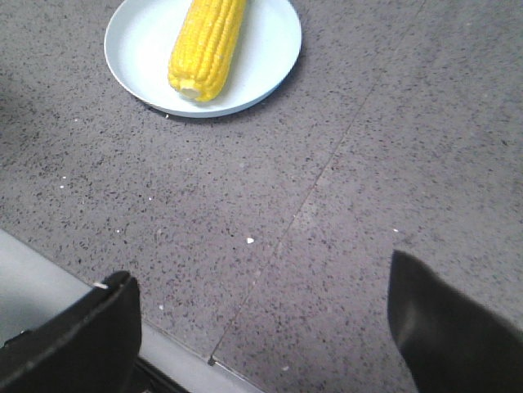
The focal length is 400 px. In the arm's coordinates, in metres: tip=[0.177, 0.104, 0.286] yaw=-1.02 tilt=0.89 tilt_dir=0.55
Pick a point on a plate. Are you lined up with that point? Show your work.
Plate: pixel (142, 30)
Going straight down, the gripper lands at: (272, 371)
Error right in the image ≈ -0.121 m
Error up in the image ≈ 0.311 m
Image right, in the arm's axes = (cos(yaw), sin(yaw)) = (cos(-1.02), sin(-1.02)) = (0.523, -0.852)
Image up, in the arm's axes = (-sin(yaw), cos(yaw)) = (0.852, 0.523)
Move = error right · image right + error up · image up = -0.121 · (0.523, -0.852) + 0.311 · (0.852, 0.523) = (0.202, 0.266) m
Target = tip + move = (0.177, 0.104) + (0.202, 0.266) = (0.379, 0.370) m
Distance to move = √(0.202² + 0.266²) = 0.334 m
Lined up (within 0.02 m)? 0.334 ≥ 0.02, so no
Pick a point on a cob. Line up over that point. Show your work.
Cob: pixel (202, 53)
Going straight down, the gripper lands at: (272, 371)
Error right in the image ≈ -0.050 m
Error up in the image ≈ 0.235 m
Image right, in the arm's axes = (cos(yaw), sin(yaw)) = (cos(-1.02), sin(-1.02)) = (0.523, -0.852)
Image up, in the arm's axes = (-sin(yaw), cos(yaw)) = (0.852, 0.523)
Move = error right · image right + error up · image up = -0.050 · (0.523, -0.852) + 0.235 · (0.852, 0.523) = (0.174, 0.166) m
Target = tip + move = (0.177, 0.104) + (0.174, 0.166) = (0.351, 0.270) m
Distance to move = √(0.174² + 0.166²) = 0.240 m
Lined up already (within 0.02 m)? 0.240 ≥ 0.02, so no
